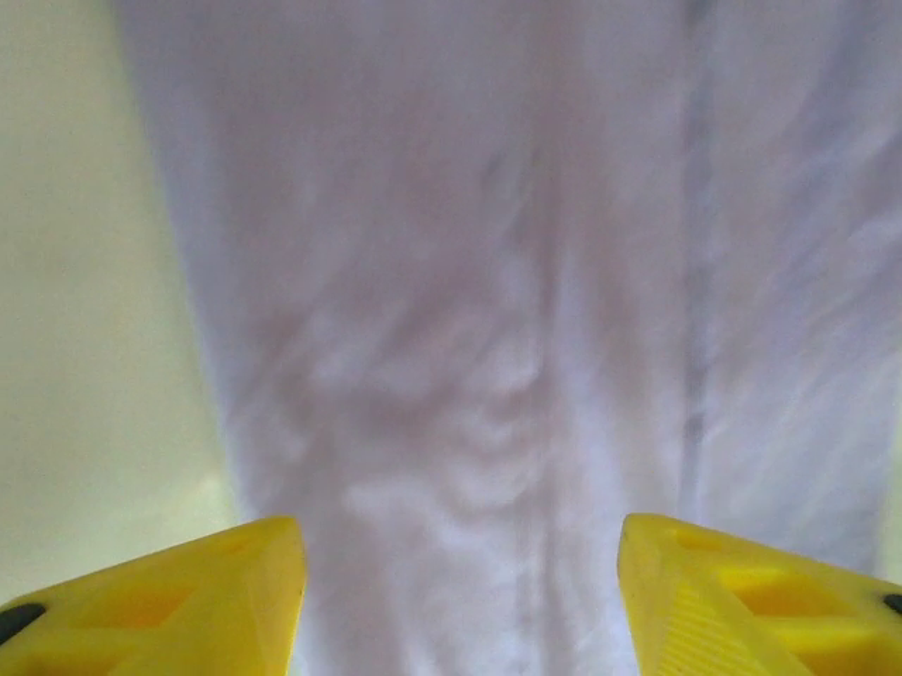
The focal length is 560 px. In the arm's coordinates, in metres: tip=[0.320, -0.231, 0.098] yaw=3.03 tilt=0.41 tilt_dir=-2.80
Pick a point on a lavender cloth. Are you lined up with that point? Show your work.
Lavender cloth: pixel (479, 354)
Spot straight below the gripper: (366, 393)
Error right in the picture ≈ 0.035 m
Error up in the picture ≈ 0.007 m
Picture right, in the arm's axes = (cos(yaw), sin(yaw)) = (cos(3.03), sin(3.03)) = (-0.994, 0.111)
Picture up, in the arm's axes = (-sin(yaw), cos(yaw)) = (-0.111, -0.994)
Move = error right × picture right + error up × picture up = 0.035 × (-0.994, 0.111) + 0.007 × (-0.111, -0.994) = (-0.036, -0.003) m
Goal = tip + move = (0.320, -0.231) + (-0.036, -0.003) = (0.284, -0.234) m
Distance to move = √((-0.036)² + (-0.003)²) = 0.036 m
Lined up (within 0.02 m)? 0.036 ≥ 0.02, so no
